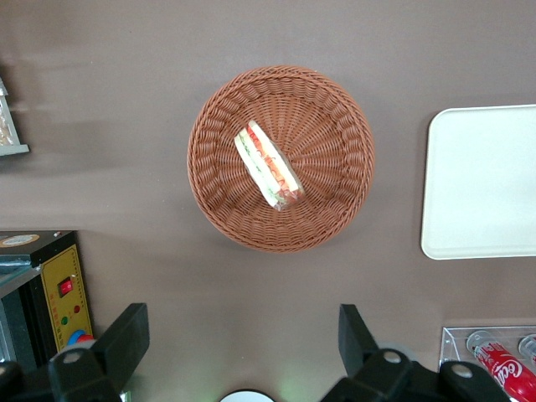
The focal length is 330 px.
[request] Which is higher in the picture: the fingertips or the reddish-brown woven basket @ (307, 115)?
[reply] the reddish-brown woven basket @ (307, 115)
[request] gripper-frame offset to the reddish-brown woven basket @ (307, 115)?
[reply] right by 7.6 centimetres, up by 13.7 centimetres, forward by 39.9 centimetres
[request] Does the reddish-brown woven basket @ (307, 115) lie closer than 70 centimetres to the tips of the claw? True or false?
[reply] true
